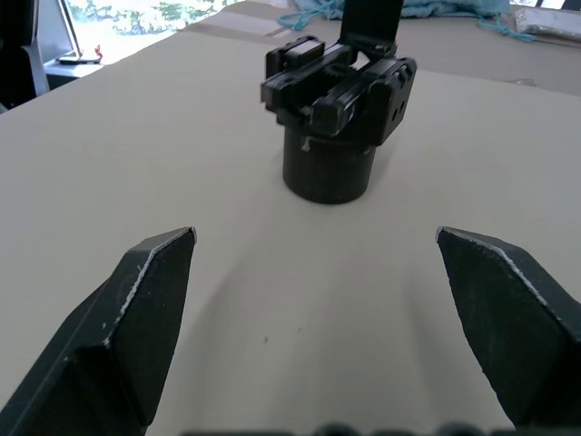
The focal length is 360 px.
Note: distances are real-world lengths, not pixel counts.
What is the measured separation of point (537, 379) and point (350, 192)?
132mm

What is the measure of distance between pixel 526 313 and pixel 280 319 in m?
0.09

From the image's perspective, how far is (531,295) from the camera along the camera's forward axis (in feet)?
0.21

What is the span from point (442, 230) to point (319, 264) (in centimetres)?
6.3

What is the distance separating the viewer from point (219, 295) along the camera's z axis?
0.14 m

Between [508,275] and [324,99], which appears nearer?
[508,275]

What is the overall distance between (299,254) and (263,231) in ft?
0.08

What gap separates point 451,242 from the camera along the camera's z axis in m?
0.10

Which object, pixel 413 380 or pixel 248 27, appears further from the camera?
pixel 248 27

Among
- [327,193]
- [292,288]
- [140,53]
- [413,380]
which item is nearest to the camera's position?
[413,380]

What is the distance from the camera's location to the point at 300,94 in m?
0.16

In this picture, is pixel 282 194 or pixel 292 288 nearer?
pixel 292 288

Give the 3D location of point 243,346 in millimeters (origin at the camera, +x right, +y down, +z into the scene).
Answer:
(-16, 45, 124)

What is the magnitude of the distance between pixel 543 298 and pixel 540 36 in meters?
0.52

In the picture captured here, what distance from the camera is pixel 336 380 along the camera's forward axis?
115 millimetres

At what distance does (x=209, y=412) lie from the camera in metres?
0.11

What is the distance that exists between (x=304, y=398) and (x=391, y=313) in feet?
0.14

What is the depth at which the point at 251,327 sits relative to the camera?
13.0 centimetres

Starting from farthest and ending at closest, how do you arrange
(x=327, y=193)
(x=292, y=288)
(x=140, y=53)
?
1. (x=140, y=53)
2. (x=327, y=193)
3. (x=292, y=288)

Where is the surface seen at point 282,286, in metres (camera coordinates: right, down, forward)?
(-0.003, 0.029, 0.144)

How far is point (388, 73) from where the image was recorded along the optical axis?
0.15m

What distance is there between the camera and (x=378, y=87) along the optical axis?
0.14 m

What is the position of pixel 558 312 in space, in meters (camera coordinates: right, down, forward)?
(0.046, 0.017, 0.060)
